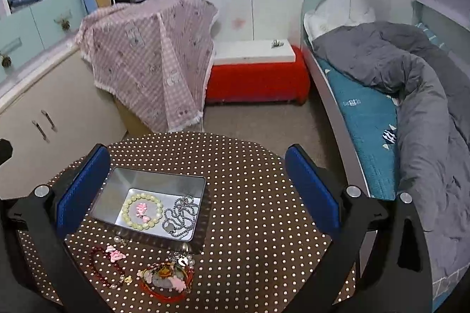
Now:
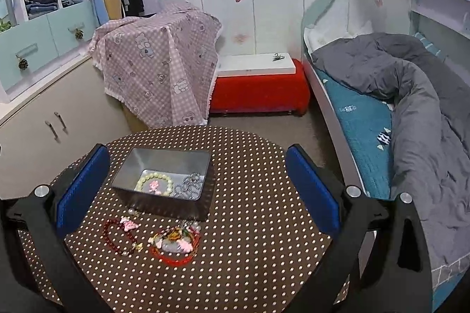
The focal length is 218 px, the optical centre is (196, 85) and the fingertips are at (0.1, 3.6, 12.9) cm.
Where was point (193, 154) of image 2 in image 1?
[185, 177]
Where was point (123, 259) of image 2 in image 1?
[112, 292]
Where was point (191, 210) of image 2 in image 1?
[183, 243]
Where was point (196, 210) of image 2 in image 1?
[188, 244]
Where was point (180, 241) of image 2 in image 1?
[172, 278]
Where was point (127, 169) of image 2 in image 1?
[113, 185]
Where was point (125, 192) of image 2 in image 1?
[108, 223]
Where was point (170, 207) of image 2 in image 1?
[160, 238]
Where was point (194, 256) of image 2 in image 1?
[188, 291]
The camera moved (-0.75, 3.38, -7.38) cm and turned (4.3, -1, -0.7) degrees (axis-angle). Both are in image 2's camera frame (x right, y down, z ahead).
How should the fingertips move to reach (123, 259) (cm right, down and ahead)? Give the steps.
Match in image 1: (112, 292)
Lens distortion: too large to triangulate
Depth by eye: about 22.7 cm
Right of the camera: about -10.7 cm
Down from the camera: about 25.4 cm
From the fingertips = (right, down, depth) - fingertips = (-10.7, 25.4, 22.7) - (0.1, 3.6, 12.9) = (-10.8, 21.8, 9.8) cm
Between the fingers? no
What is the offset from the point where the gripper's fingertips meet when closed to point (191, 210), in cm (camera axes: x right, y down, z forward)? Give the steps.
Match in image 1: (183, 243)
Lens distortion: too large to triangulate
Depth by eye: about 26.7 cm
Right of the camera: about -0.8 cm
Down from the camera: about 17.4 cm
From the fingertips = (right, down, depth) - fingertips = (-0.8, 17.4, 26.7) - (0.1, 3.6, 12.9) = (-0.9, 13.8, 13.8) cm
Between the fingers? no
